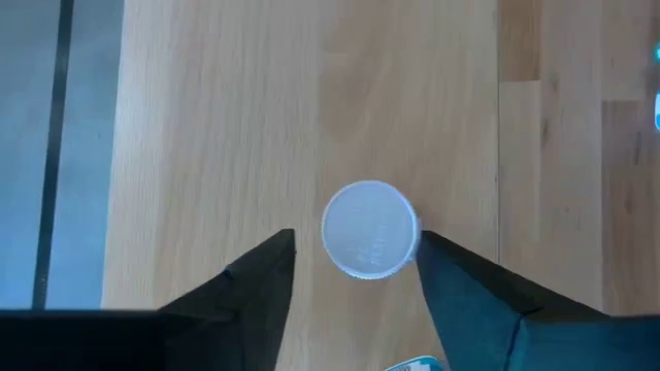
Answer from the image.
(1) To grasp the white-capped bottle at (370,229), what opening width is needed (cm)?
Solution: 2.5
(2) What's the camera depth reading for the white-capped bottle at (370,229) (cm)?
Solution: 8.9
